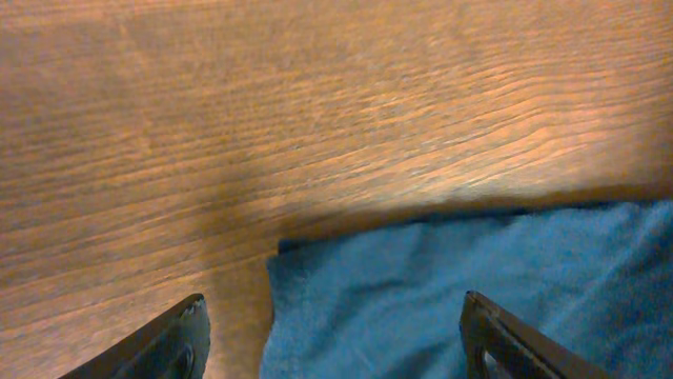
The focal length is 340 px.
- Can you confirm the blue cloth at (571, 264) lies to the right of the end effector? Reply YES or NO.
- YES.
- Work out how far the blue cloth is from the camera's viewpoint. (Unit: cm)
- Close to 18.1 cm.
